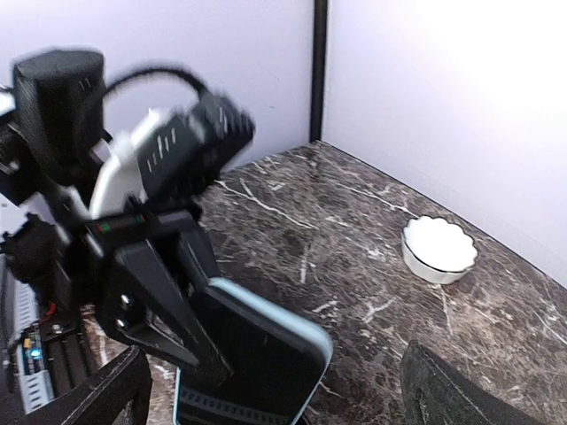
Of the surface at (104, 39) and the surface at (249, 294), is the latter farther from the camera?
nope

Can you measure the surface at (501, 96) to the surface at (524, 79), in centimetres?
about 6.2 cm

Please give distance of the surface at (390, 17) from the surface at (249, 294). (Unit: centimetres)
about 69.2 cm

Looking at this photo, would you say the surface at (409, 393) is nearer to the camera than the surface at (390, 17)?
yep

